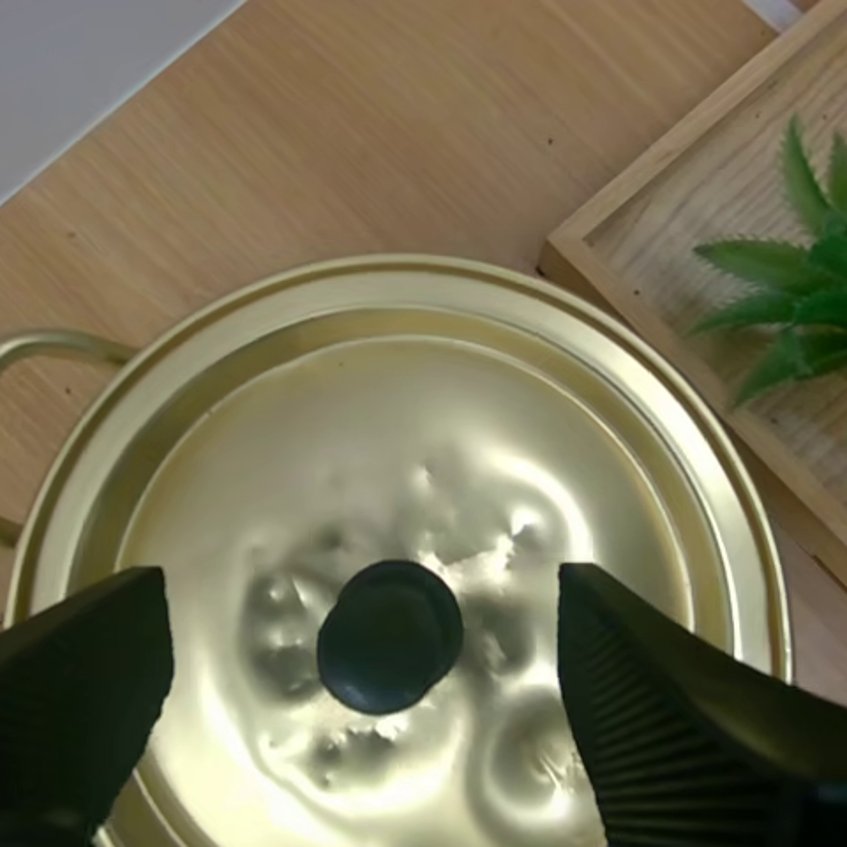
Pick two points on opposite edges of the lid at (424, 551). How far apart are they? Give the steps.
True span ≈ 16.6 cm
Edges: (16, 551), (775, 551)
Apparent span = 775 - 16 = 759 px
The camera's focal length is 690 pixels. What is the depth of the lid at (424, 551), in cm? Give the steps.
Distance from the camera = focal length * true span / apparent span = 690 * 16.6 / 759 = 15.1 cm
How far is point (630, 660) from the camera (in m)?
0.082
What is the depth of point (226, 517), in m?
0.156
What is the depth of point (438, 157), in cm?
24.1
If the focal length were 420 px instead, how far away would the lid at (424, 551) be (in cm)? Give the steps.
Distance from the camera = focal length * true span / apparent span = 420 * 16.6 / 759 = 9.2 cm
